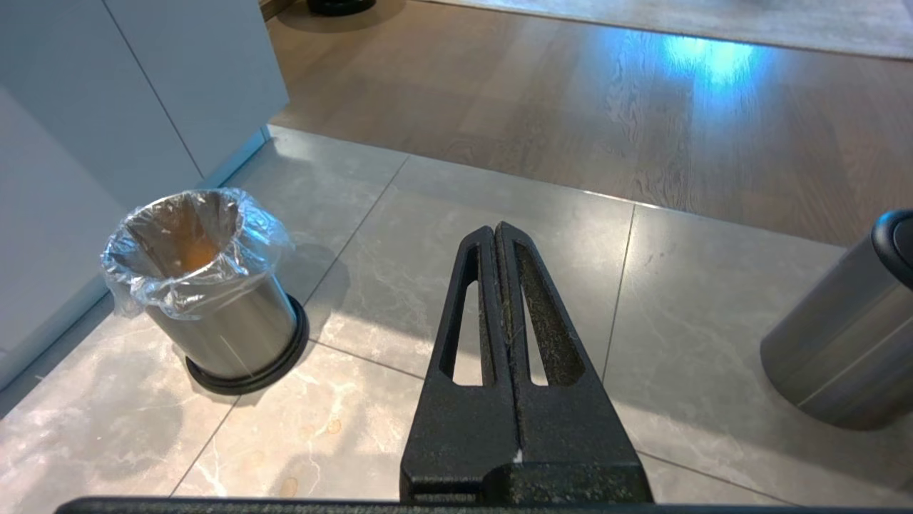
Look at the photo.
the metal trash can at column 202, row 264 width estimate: 23.2 cm.
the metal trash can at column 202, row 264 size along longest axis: 35.3 cm.
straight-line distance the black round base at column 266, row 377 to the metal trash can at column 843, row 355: 91.7 cm.
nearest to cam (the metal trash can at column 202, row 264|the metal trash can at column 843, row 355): The metal trash can at column 843, row 355.
